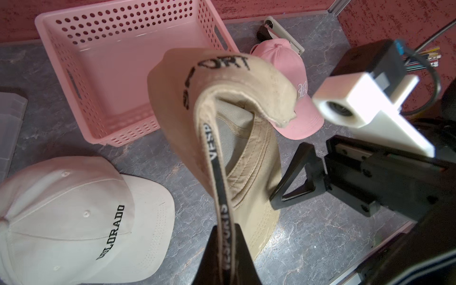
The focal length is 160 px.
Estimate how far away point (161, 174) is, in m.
0.35
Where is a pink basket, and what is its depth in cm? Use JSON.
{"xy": [123, 25], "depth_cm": 37.0}
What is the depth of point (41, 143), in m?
0.32
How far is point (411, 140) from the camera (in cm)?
11.3
